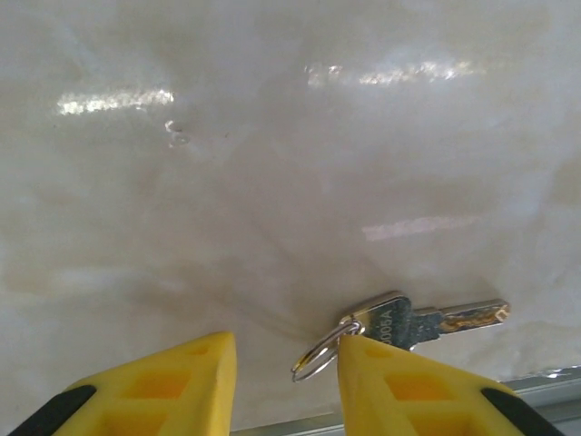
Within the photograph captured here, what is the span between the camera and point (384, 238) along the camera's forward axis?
9.4 cm

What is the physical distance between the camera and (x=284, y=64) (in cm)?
7.7

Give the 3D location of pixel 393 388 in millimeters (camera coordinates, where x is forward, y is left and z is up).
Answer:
(72, -22, -34)

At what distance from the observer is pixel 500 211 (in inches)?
3.74

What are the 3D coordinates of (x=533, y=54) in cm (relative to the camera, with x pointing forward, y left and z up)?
(8.3, -5.8, 3.9)

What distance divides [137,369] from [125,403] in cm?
1.2

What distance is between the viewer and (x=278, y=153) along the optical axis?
0.083m

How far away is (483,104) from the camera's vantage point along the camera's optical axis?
8.5cm

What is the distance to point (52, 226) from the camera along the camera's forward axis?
0.270 ft

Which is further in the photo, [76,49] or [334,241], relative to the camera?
[334,241]

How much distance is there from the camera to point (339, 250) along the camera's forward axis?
9.3cm

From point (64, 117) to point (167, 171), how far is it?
2.4 centimetres

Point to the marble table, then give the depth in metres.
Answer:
[273,136], 0.082 metres

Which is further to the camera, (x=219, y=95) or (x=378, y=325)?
(x=378, y=325)

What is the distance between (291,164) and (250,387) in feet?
0.216

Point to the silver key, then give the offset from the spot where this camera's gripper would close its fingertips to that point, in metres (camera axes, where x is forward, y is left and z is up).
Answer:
(413, 320), offset (0.008, -0.036, 0.006)

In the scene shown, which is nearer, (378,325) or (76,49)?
(76,49)

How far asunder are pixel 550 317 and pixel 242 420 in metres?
0.100

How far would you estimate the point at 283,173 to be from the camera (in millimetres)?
85
